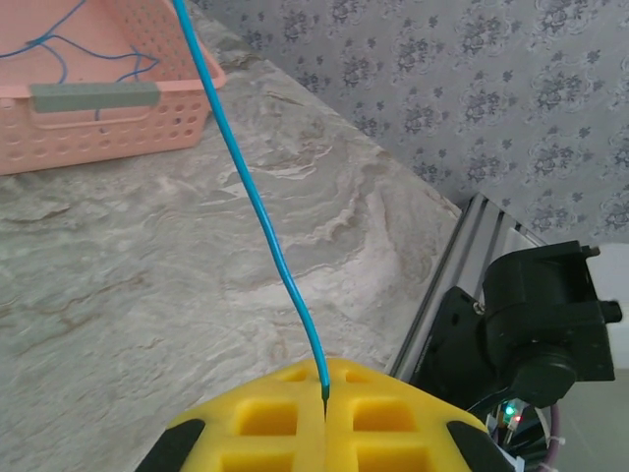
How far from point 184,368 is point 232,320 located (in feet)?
0.16

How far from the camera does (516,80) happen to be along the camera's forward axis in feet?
1.55

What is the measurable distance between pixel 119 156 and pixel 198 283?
0.14 metres

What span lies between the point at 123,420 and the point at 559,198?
0.55 metres

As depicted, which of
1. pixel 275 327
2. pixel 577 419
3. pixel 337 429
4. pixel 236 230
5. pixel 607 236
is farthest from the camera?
pixel 607 236

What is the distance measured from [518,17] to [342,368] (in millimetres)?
505

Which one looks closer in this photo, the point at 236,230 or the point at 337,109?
the point at 236,230

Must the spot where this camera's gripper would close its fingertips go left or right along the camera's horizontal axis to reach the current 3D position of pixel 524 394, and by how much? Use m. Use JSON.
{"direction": "right", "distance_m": 0.133}

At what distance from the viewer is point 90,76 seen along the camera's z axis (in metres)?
0.37

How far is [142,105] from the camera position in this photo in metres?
0.28

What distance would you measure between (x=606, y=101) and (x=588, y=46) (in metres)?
0.07

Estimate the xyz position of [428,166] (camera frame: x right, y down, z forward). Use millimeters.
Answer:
(166, -106, 585)

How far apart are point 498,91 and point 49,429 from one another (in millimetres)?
551

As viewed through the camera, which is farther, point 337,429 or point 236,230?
point 236,230

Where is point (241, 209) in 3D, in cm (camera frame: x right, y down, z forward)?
(-7.2, -2.5, 35.7)

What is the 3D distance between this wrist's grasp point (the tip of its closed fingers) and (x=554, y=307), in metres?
0.20

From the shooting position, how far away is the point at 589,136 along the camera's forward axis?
465mm

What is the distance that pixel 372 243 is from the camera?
15.96 inches

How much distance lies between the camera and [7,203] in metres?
0.27

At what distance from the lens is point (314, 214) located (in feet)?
1.29

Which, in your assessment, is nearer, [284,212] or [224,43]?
[284,212]

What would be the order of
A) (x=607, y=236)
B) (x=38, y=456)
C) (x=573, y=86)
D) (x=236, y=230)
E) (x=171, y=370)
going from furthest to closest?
(x=607, y=236) → (x=573, y=86) → (x=236, y=230) → (x=171, y=370) → (x=38, y=456)

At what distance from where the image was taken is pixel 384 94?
561 millimetres

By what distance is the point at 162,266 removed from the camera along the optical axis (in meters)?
0.29

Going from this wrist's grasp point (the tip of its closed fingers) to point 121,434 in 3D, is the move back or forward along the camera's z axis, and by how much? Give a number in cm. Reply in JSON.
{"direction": "forward", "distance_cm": 12.6}

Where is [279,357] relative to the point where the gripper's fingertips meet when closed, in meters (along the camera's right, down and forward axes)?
(-0.031, 0.055, 0.195)

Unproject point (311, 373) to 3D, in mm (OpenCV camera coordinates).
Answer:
(-2, 29, 82)
